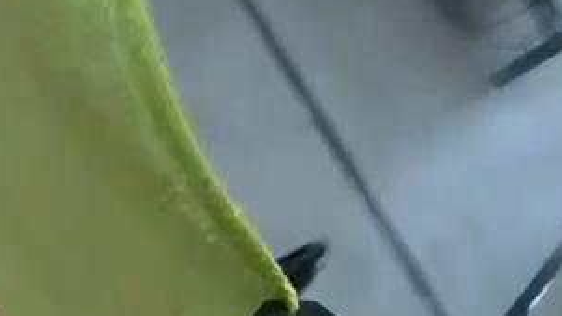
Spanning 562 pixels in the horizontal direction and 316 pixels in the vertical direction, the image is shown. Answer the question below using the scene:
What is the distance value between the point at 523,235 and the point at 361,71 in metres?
0.98

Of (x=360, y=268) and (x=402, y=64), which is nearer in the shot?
(x=360, y=268)

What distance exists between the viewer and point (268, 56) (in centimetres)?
200.6

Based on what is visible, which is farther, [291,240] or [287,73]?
[287,73]

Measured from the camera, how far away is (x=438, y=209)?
7.376 ft

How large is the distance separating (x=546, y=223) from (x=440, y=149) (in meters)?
0.69

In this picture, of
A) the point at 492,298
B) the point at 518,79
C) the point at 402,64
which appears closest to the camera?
the point at 492,298

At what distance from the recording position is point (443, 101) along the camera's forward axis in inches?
102.76

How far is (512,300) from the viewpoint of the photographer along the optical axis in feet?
7.53

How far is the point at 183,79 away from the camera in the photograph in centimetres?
171.4

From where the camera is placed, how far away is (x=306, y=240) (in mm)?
1746

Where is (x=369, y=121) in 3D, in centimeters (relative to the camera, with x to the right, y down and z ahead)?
(31.1, -12.4, 221.2)

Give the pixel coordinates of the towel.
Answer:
(51,205)

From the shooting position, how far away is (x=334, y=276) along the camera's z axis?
175.6 cm

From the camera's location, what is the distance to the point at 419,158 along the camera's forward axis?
90.87 inches

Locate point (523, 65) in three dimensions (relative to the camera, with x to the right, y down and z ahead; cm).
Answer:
(114.9, -42.8, 301.7)

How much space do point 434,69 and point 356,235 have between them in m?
1.07

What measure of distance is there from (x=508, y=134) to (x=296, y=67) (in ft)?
4.12
